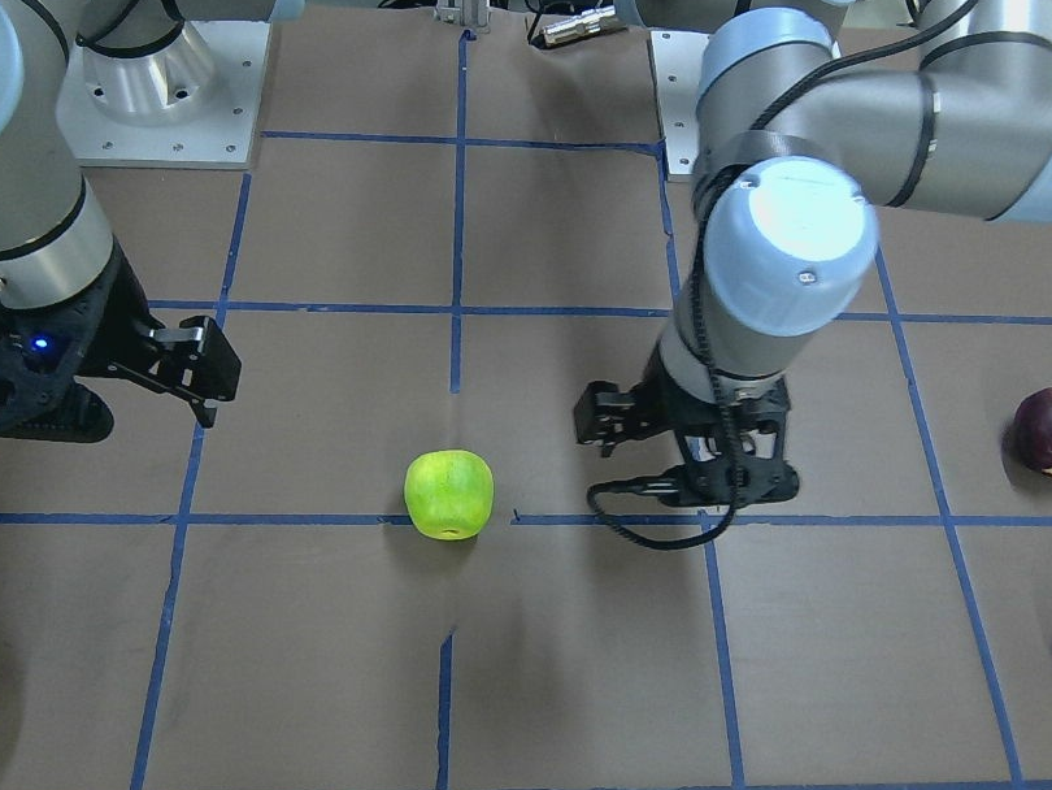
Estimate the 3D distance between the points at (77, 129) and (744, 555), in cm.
88.0
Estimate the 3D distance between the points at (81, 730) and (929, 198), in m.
0.75
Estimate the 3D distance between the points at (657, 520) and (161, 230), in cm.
62.4
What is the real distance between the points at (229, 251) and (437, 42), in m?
0.40
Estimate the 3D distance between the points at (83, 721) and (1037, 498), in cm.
90.1
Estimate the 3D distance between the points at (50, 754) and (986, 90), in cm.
127.9
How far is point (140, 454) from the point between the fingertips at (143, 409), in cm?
26.9
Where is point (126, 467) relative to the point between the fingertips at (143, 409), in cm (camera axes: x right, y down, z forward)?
-11.6, 6.1, 23.7
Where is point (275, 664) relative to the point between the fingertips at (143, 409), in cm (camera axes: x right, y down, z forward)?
5.0, 22.3, 15.2
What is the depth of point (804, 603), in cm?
82.9
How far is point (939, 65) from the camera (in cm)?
51.1
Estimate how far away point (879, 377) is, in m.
0.95
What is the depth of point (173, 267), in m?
0.98
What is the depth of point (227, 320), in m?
0.95
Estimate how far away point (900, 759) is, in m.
0.77
